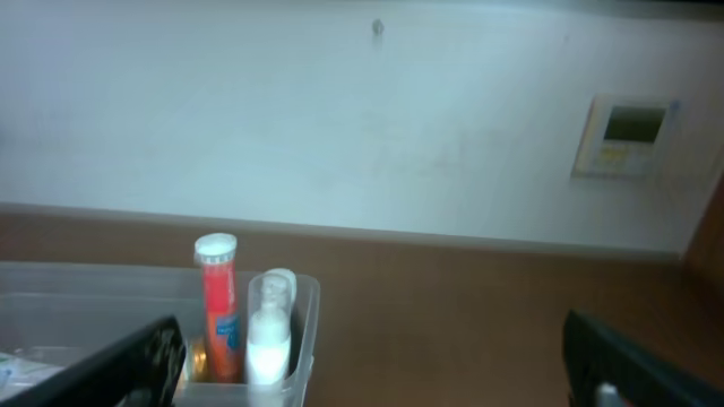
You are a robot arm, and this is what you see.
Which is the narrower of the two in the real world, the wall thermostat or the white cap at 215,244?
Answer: The white cap.
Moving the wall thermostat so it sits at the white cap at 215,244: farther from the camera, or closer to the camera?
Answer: Closer.
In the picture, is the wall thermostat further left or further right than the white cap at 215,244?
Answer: Right.
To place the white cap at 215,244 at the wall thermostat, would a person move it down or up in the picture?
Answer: Up.
